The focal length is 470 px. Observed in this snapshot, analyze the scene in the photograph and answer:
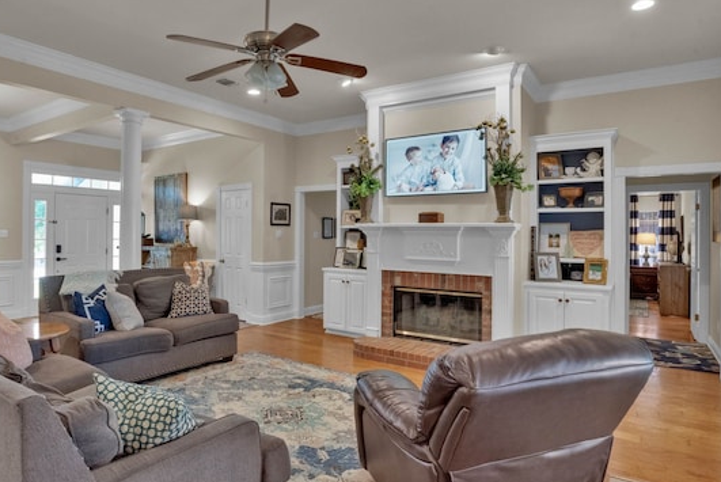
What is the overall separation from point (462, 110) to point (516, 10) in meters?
1.57

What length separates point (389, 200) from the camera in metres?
5.55

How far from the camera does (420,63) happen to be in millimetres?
4637

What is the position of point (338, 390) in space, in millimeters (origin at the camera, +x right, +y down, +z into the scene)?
(-188, 1246, 3906)

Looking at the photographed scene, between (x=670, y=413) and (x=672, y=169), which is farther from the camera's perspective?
(x=672, y=169)

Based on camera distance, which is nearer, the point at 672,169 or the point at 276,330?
the point at 672,169

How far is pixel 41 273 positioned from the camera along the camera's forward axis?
711 centimetres

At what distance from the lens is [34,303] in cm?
699

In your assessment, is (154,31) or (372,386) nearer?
(372,386)

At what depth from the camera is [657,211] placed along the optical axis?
33.4ft

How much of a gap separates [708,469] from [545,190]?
316cm

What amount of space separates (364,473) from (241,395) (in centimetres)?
148

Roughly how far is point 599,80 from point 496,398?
4.59 meters

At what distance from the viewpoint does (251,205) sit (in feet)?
22.3

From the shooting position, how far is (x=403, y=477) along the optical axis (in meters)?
2.02

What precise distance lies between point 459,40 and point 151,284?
11.9ft

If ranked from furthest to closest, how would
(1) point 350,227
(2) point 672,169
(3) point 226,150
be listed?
(3) point 226,150, (1) point 350,227, (2) point 672,169

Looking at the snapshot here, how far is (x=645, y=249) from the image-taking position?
1017cm

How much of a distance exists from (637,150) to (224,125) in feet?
15.6

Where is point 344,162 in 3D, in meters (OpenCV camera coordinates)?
(-0.24, -1.09, 6.44)

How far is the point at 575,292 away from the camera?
477 centimetres

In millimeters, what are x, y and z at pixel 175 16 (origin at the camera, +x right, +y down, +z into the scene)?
(-1451, -1756, 3583)

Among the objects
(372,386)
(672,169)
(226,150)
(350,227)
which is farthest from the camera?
(226,150)
